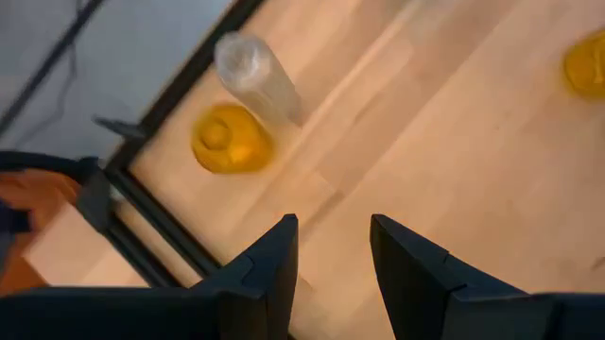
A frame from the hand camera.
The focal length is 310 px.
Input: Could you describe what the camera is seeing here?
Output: The camera looks down past two dark gripper fingers at a light wooden surface with a dark edge. A yellow rounded object sits beside a clear or whitish upright object, and another yellow item is partly visible at the upper right. Something orange and dark shows at the left edge, and the whole view is rather blurry.
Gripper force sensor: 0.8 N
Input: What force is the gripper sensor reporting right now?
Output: 0.8 N
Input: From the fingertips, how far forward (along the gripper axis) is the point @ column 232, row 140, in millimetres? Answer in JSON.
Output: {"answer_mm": 184}
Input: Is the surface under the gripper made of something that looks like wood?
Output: Yes, it looks like light-coloured wood.
